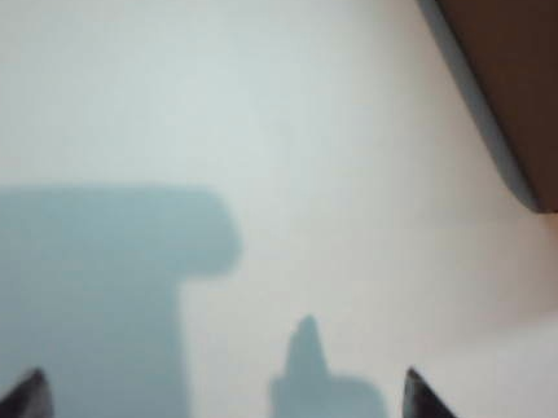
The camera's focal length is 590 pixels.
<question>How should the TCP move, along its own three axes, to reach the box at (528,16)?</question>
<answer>7.6 centimetres to the right; 3.5 centimetres up; 9.4 centimetres forward.</answer>
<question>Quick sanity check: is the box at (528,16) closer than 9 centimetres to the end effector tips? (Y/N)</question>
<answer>N.</answer>
